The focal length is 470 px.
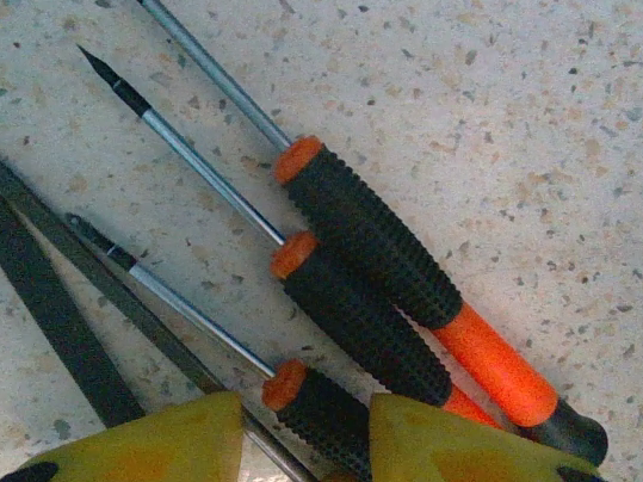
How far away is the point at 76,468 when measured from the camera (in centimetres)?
6.0

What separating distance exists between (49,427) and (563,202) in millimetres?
122

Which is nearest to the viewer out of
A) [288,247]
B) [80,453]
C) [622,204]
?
[80,453]

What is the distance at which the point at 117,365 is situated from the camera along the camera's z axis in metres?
0.09

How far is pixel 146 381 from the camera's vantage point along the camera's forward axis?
0.308ft

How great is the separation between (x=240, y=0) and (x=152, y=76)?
22 mm

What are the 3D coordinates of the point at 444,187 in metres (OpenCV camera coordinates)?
(0.027, -0.012, 0.103)

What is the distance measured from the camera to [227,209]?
0.09 m

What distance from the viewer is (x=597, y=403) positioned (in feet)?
0.39

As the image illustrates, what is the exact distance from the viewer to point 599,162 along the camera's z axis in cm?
11.0

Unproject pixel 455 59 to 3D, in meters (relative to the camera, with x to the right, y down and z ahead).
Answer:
(0.028, -0.038, 0.100)

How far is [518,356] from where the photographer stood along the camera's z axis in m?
0.10

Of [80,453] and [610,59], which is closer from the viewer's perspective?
[80,453]

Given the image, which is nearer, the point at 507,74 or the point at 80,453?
the point at 80,453

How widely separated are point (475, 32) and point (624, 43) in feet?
0.12

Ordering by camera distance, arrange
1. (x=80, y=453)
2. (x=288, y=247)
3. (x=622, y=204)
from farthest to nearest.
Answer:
(x=622, y=204) > (x=288, y=247) > (x=80, y=453)

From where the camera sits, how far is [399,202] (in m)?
0.10

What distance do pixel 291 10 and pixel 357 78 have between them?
1.8 centimetres

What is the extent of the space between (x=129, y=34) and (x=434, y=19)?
0.06 meters

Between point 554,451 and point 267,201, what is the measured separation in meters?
0.07

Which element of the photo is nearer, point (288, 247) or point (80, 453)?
point (80, 453)

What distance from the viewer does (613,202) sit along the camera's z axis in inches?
4.42

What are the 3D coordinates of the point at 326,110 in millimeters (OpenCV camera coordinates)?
(1, -27, 95)
